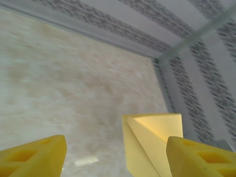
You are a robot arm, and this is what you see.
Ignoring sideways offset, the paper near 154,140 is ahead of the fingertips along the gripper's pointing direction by 3.2 in.
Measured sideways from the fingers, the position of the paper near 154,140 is 2.1 in right.
